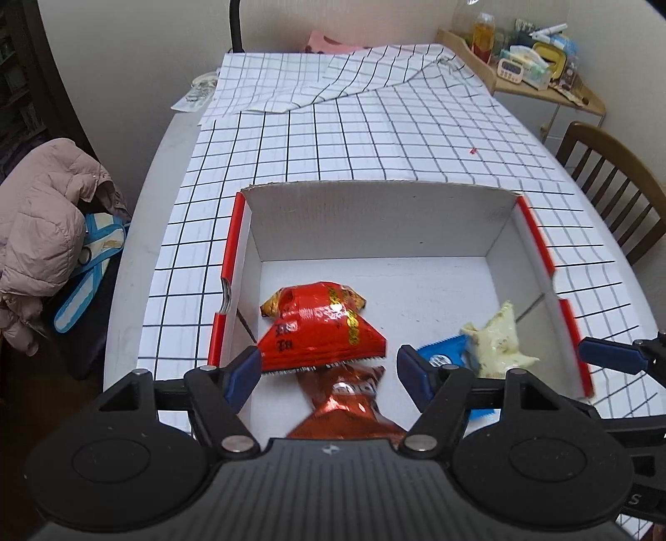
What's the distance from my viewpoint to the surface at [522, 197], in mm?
roughly 269mm

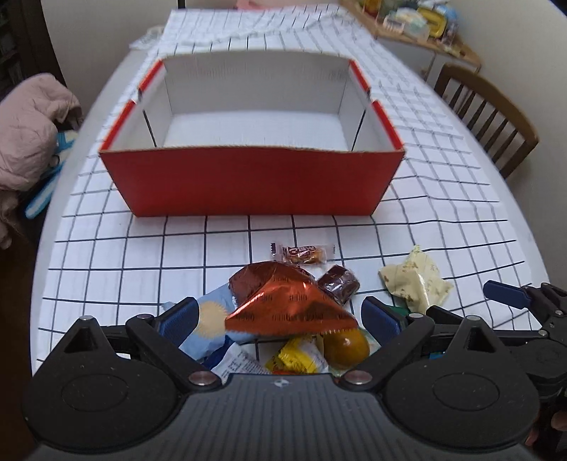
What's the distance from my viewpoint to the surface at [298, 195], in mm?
roughly 263mm

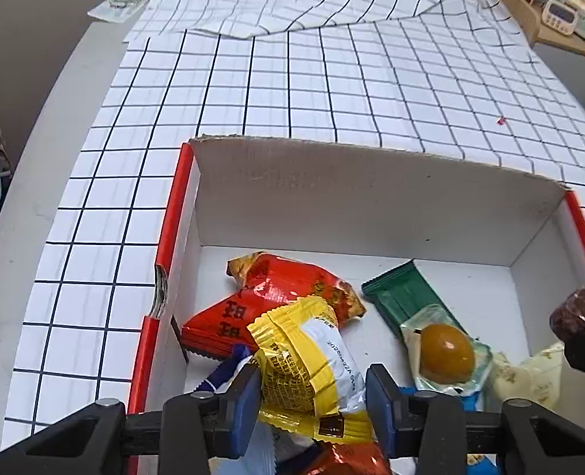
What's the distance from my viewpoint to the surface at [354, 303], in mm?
roughly 296mm

